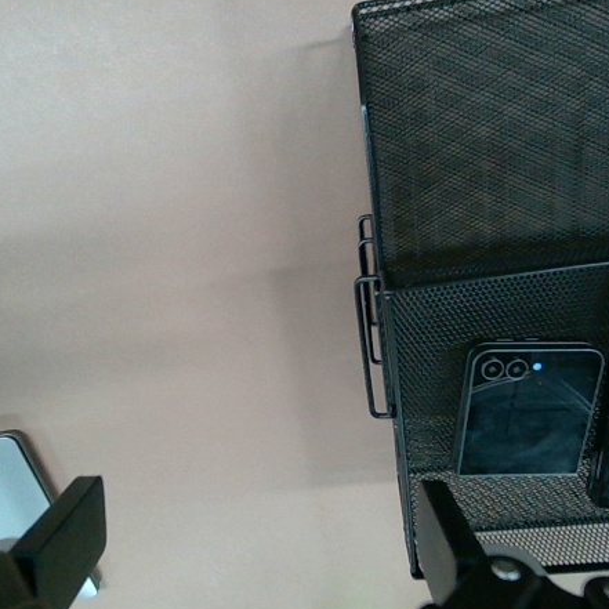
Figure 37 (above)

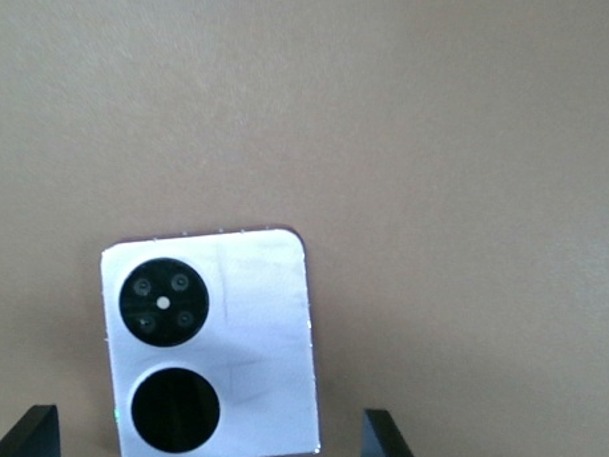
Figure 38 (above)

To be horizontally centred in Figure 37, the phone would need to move left.
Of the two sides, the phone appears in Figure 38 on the left.
